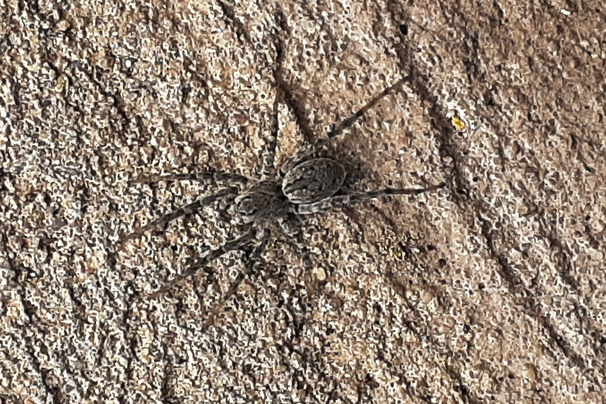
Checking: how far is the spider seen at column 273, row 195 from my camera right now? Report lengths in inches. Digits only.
3.7
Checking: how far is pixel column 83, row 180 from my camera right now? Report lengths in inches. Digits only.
3.7
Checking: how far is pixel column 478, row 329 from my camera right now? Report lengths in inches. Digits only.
3.6
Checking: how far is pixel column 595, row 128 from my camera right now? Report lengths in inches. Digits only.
3.6
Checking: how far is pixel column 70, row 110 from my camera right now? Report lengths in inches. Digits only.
3.7
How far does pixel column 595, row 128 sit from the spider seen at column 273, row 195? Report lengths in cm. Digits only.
3.8
